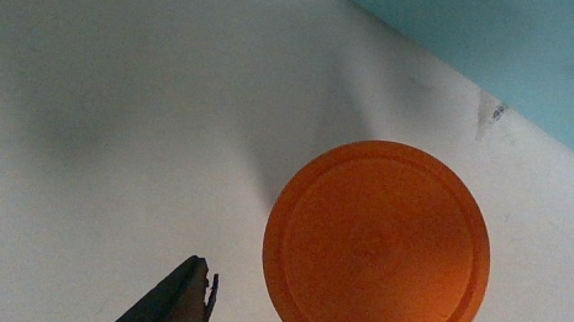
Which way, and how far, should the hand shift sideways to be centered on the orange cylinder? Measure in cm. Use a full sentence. Seen from the wrist camera, the orange cylinder is offset from the fingertips by 0.2 cm to the left.
